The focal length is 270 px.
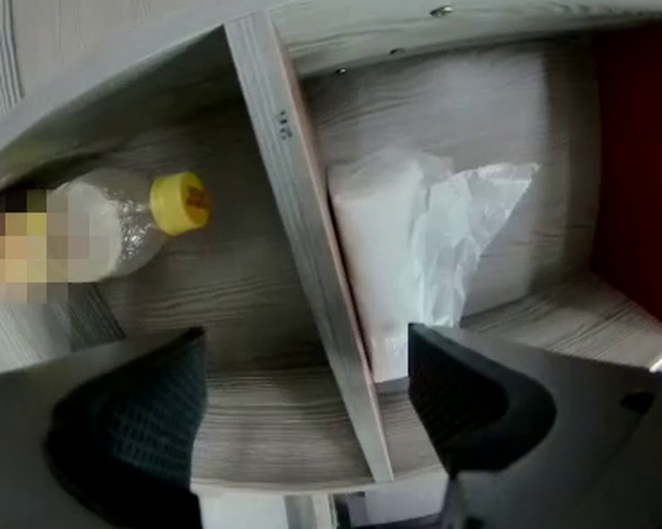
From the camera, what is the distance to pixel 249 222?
212 mm

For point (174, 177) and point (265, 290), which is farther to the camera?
point (265, 290)

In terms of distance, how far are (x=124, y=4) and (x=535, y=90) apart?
1.130 ft

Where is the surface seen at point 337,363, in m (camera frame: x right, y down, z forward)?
(0.002, 0.036, 0.098)

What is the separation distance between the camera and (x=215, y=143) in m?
0.179

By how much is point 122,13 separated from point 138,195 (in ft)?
0.567

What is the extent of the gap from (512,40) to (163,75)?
23.6cm

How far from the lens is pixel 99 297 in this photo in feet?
0.807

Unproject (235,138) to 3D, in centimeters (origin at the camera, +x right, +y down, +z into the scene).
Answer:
(-7.2, -9.3, 17.9)

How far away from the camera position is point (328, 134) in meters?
0.179

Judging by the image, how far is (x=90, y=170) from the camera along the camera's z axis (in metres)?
0.179

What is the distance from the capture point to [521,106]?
0.170 metres

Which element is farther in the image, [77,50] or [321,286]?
[77,50]

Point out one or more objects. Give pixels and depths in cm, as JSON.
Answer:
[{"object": "yellow-capped bottle", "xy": [95, 231], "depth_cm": 11.1}]

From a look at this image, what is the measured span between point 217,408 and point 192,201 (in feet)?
0.692

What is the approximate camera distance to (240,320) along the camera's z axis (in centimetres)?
26.2

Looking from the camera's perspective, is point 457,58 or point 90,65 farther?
point 457,58

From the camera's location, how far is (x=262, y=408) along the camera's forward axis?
233mm
